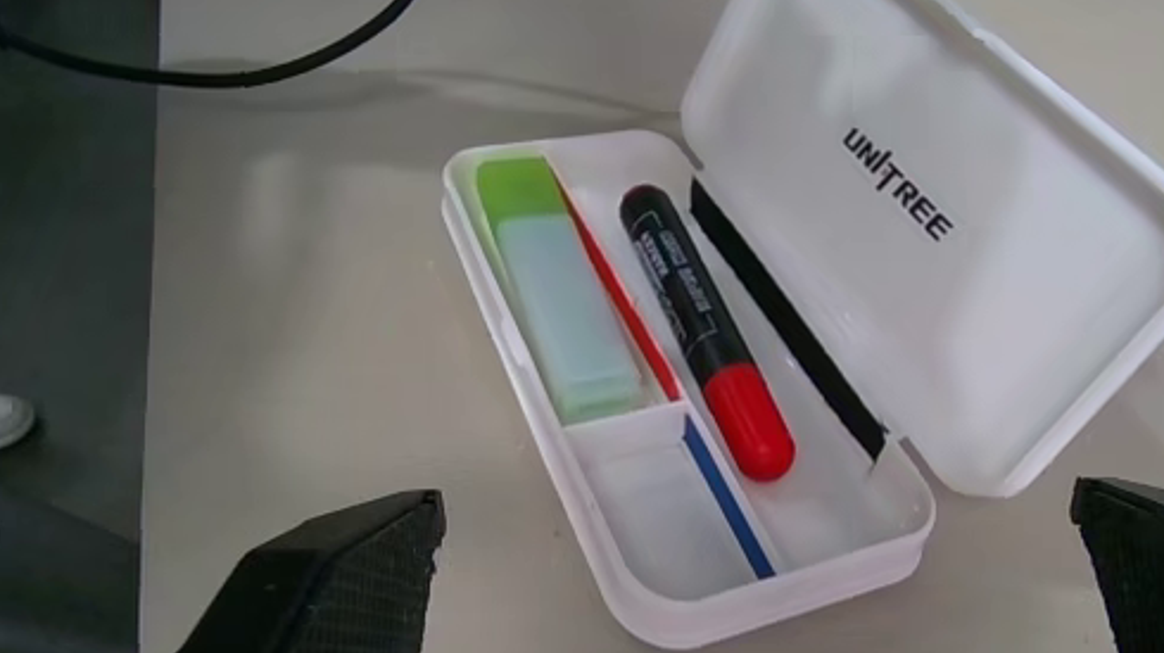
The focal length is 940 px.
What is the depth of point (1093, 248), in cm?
22.7
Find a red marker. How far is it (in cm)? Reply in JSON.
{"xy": [701, 333], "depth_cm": 28.3}
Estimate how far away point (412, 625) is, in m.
0.09
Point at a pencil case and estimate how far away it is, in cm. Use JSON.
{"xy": [1025, 347], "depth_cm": 24.1}
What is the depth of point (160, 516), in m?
0.24
